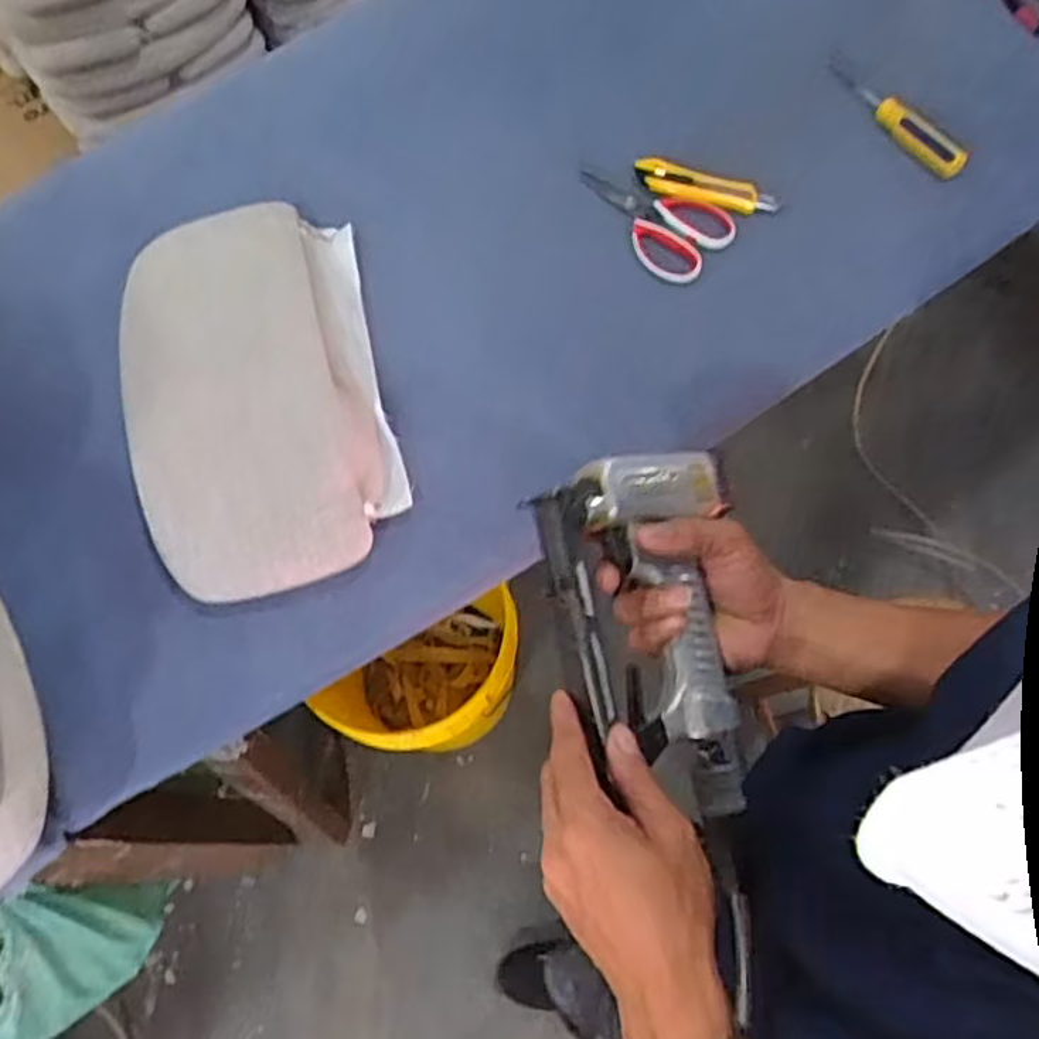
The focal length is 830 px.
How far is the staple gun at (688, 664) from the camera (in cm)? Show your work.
Edge pixels: (676, 452), (704, 818)
True size across the line of sight ≈ 21.0 cm
Size in pixels = √((704 - 676)² + (818 - 452)²) = 367 px
Distance from the camera = focal length × true size / size in pixels = 830 × 21.0 / 367 = 47.5 cm
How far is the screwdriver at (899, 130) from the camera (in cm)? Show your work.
Edge pixels: (832, 65), (962, 173)
True size across the line of sight ≈ 18.3 cm
Size in pixels = √((962 - 832)² + (173 - 65)²) = 169 px
Distance from the camera = focal length × true size / size in pixels = 830 × 18.3 / 169 = 89.9 cm
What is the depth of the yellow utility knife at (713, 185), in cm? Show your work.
Edge pixels: (633, 168), (779, 205)
True size across the line of sight ≈ 16.3 cm
Size in pixels = √((779 - 633)² + (205 - 168)²) = 151 px
Distance from the camera = focal length × true size / size in pixels = 830 × 16.3 / 151 = 89.6 cm
